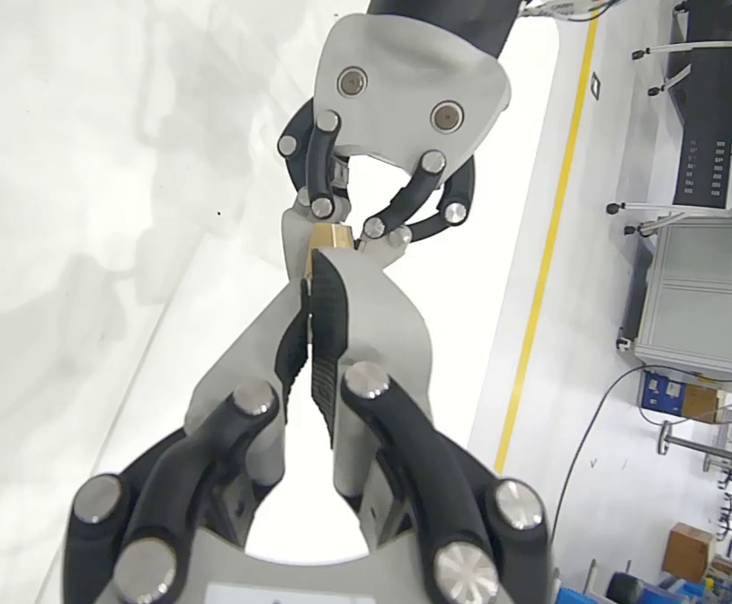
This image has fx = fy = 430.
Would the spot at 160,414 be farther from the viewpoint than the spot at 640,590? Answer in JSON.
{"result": false}
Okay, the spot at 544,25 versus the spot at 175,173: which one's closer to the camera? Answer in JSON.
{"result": "spot at 175,173"}
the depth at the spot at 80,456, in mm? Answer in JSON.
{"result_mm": 249}
